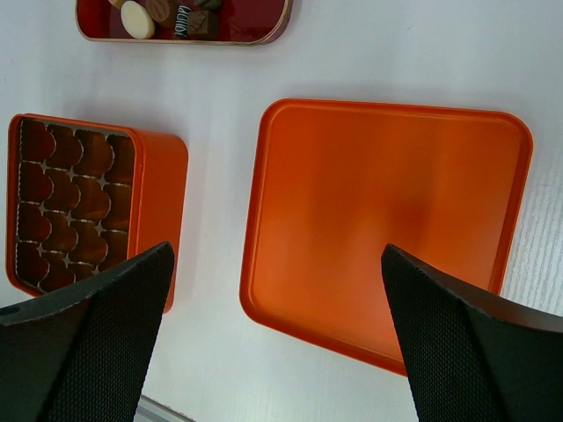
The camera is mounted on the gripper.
What's the approach distance from the fingertips to the dark red tray at pixel (x=249, y=22) (metres)? Number only.
=> 0.216
Is the orange lid at pixel (x=354, y=178) beyond where the jaws end up after a 0.06 m advance along their pointing direction? Return a boolean.
=> true
Where does the orange lid at pixel (x=354, y=178) sit, left or right, with respect to the gripper?
=> right
Does the dark red tray at pixel (x=249, y=22) appear on the right-hand side relative to the gripper? Return a boolean.
=> false
